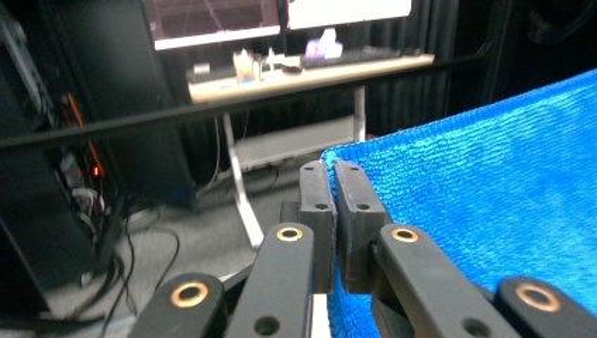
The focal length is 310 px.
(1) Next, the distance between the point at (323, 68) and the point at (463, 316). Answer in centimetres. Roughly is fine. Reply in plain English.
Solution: The distance from the point at (323, 68) to the point at (463, 316) is 129 centimeters.
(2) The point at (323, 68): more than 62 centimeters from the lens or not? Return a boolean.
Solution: True
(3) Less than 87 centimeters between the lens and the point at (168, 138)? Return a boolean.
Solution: False
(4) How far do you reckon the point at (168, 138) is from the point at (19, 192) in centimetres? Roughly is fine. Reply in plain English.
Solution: The estimated distance from the point at (19, 192) to the point at (168, 138) is 53 centimeters.
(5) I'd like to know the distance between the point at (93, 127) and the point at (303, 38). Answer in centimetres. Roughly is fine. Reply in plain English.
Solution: As the crow flies, the point at (93, 127) to the point at (303, 38) is 132 centimeters.
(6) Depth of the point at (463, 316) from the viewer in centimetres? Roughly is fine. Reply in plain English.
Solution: The distance from the camera to the point at (463, 316) is 5 centimeters.
